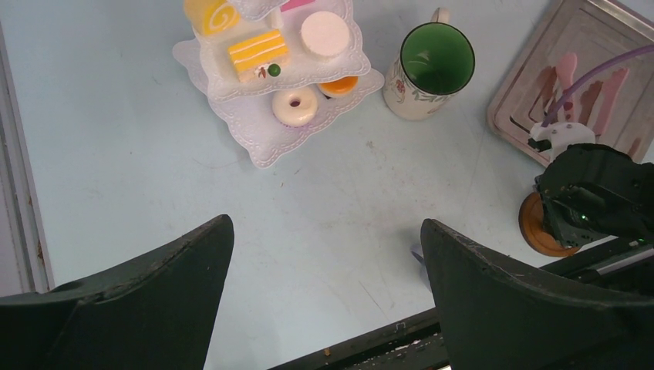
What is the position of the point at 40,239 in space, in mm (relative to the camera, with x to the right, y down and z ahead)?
(-422, 78, 480)

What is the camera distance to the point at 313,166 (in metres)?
0.52

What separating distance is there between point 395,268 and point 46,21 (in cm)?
67.5

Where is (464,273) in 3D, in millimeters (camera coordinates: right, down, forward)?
(42, 28, 104)

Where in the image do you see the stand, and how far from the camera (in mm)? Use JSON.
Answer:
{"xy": [262, 149], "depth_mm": 500}

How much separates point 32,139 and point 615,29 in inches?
39.09

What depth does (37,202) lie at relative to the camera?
48.5 cm

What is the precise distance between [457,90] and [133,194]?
1.579ft

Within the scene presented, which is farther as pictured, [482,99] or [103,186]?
[482,99]

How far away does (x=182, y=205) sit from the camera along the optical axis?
49.4 cm

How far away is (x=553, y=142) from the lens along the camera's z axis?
1.324ft

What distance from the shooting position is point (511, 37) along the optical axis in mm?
579

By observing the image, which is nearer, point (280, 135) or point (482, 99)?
point (280, 135)

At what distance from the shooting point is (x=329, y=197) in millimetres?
511

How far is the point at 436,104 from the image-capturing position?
464mm

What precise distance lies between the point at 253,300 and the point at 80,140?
356 millimetres

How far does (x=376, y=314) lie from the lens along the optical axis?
1.605ft

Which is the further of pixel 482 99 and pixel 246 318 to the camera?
pixel 482 99
